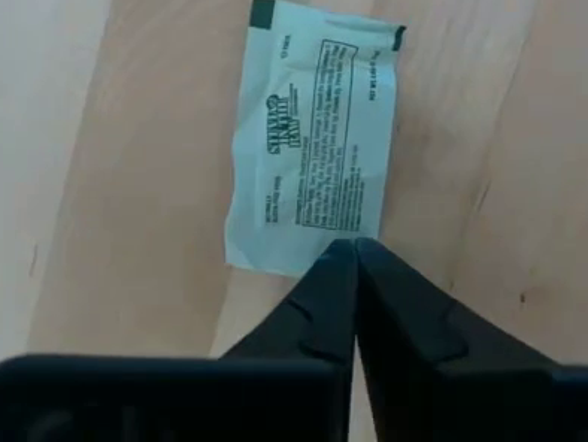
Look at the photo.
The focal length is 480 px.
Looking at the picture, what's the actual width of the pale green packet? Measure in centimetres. approximately 3 centimeters
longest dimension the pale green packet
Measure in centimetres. approximately 5 centimeters
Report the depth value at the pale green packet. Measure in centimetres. approximately 9 centimeters
